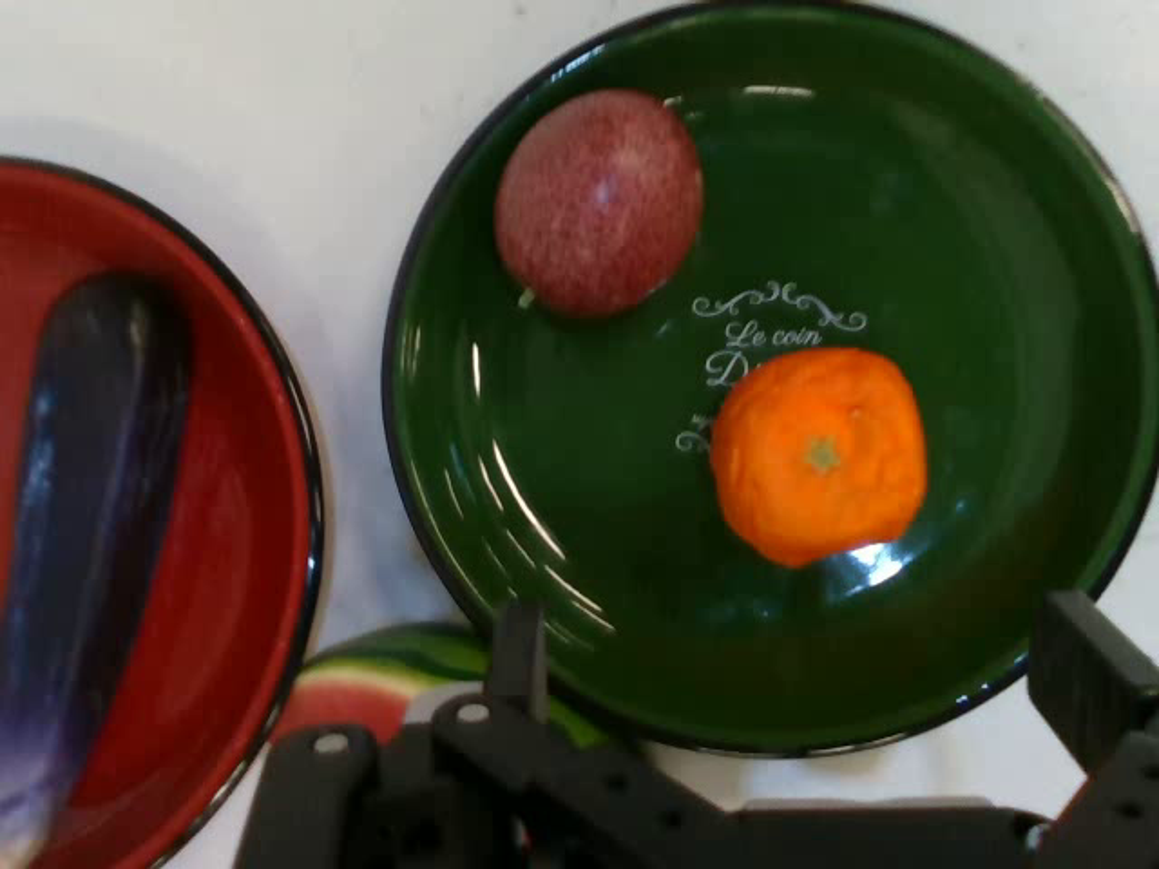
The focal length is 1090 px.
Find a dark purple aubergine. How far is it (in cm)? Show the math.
Location: (93, 507)
Endpoints: (46, 834), (126, 275)
Size in the image = √((126 − 46)² + (834 − 275)²) = 565 px
Real size ≈ 17.2 cm
Distance = focal length × real size ÷ size in the image = 1090 × 17.2 ÷ 565 = 33.2 cm
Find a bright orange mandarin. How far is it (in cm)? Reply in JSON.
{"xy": [821, 455], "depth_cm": 29.2}
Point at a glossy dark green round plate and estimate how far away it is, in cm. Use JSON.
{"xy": [545, 527], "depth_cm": 34.7}
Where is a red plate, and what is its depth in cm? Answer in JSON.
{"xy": [236, 598], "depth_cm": 35.4}
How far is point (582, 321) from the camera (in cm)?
35.5
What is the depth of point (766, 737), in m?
0.310
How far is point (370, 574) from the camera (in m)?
0.353
